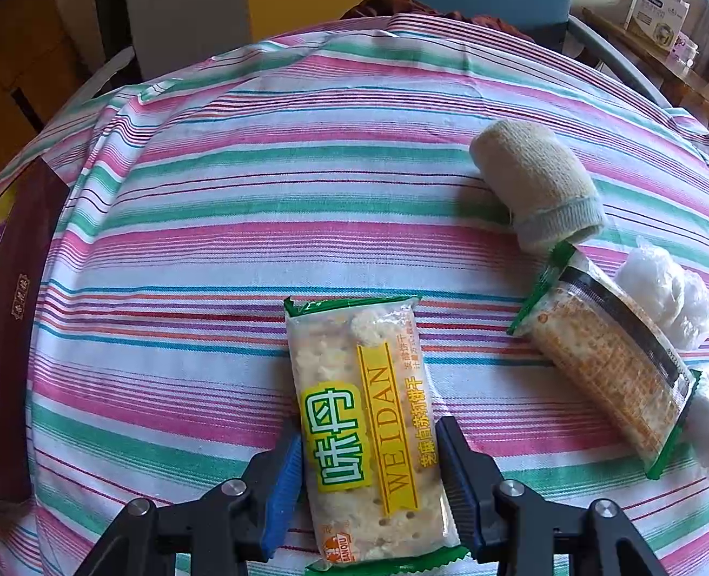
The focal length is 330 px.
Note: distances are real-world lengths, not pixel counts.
Q1. The spot at [377, 474] from the spot at [178, 320], distance?
A1. 11.7cm

Q2. Give me the direct distance from the spot at [403, 155] to the spot at [95, 355].
A2. 21.2cm

Q3. Estimate the camera's range to the spot at [161, 154].
A3. 21.3cm

Q4. The spot at [633, 167] vs the spot at [509, 171]: how much deeper into the scene is the first?
A4. 4.9cm

Q5. Where along the depth axis is the spot at [377, 474], counting from the camera?
A5. 9.3cm

Q6. Which of the spot at [403, 155] and the spot at [178, 320] is the camera farther from?
A6. the spot at [403, 155]

